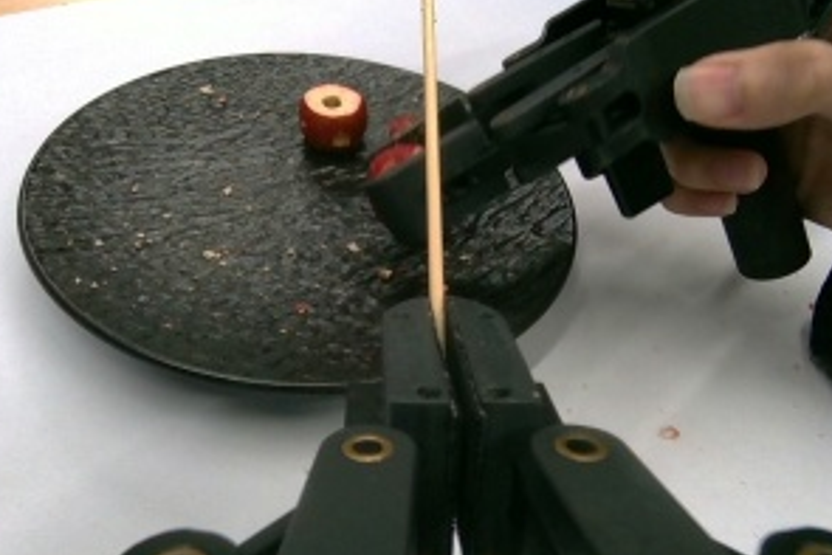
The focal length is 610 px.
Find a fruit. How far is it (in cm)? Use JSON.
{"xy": [331, 102], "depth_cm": 27.1}
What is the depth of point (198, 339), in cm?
18.4
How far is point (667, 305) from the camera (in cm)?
24.4
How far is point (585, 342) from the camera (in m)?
0.226
